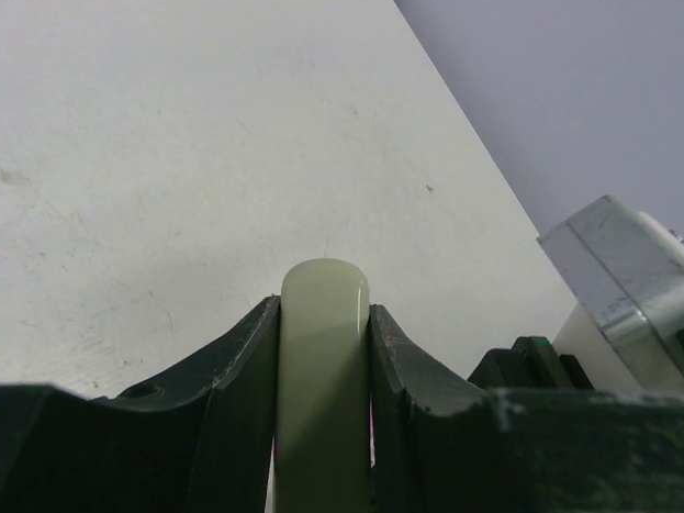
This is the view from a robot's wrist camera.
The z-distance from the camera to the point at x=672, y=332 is 91 millimeters.
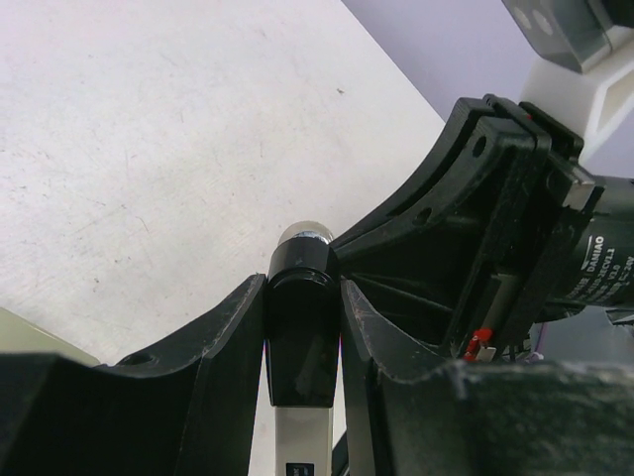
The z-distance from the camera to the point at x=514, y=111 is 146 millimeters.
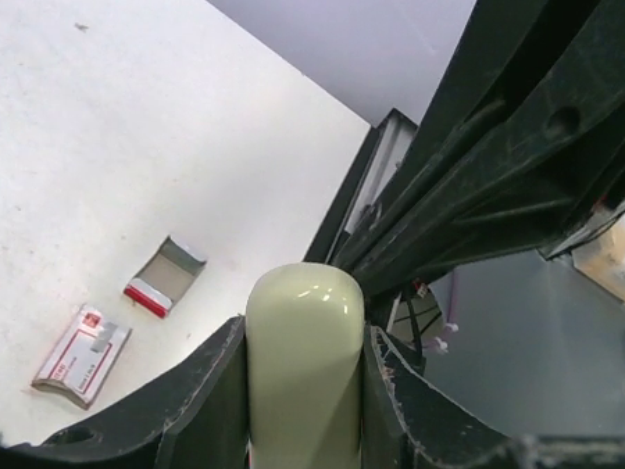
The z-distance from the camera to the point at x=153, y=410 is 83 millimeters.
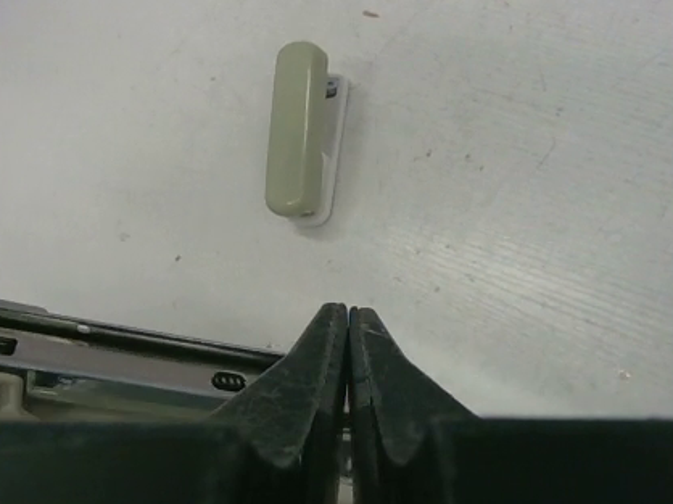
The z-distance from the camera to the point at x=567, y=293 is 325 millimeters.
